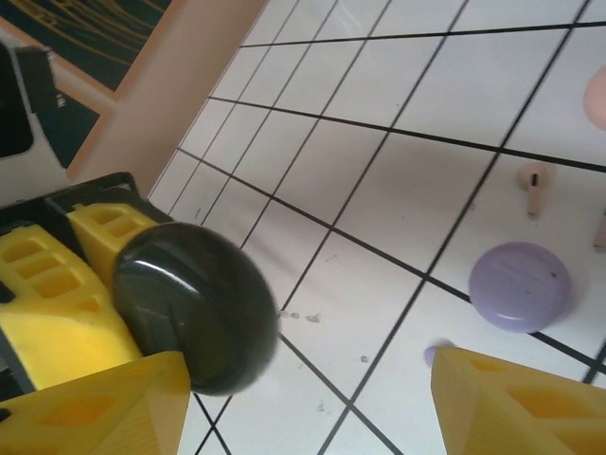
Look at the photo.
Operator: does the tool need to go right to center on the pink earbud
Robot: yes
Operator: The pink earbud — how far ahead of the fingertips along the approach axis? Give it in cm. Reply in plain English.
Robot: Still 14.0 cm.
Operator: If the jaws kept going straight ahead, would they pass within 5 cm of the lilac case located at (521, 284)?
Robot: no
